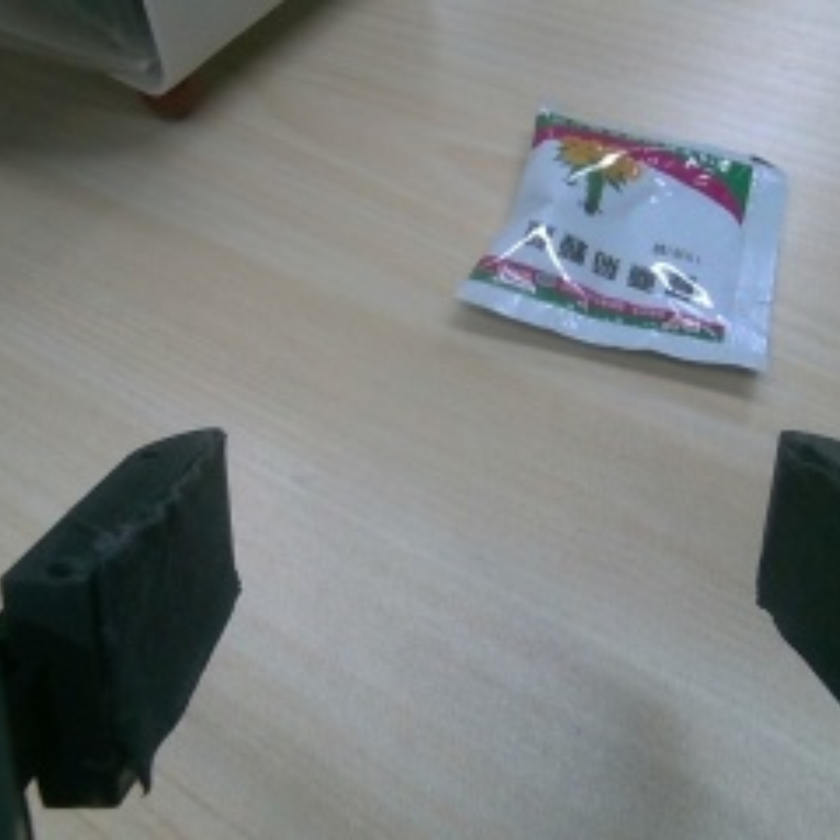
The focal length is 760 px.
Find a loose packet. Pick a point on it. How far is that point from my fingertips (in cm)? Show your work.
Where the fingertips would meet: pixel (485, 464), depth ≈ 11.2 cm
Loose packet: pixel (631, 236), depth ≈ 18.5 cm
Ahead = object depth - fingertip depth = 18.5 - 11.2 = 7.3 cm
Right of the fingertips ≈ 4.1 cm
Down from the fingertips ≈ -5.1 cm
Total distance = sqrt(ahead^2 + right^2 + down^2) = sqrt(7.3^2 + 4.1^2 + (-5.1)^2) = 9.8 cm
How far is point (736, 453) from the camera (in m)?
0.16
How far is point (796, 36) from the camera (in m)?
0.25
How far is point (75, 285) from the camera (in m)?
0.19
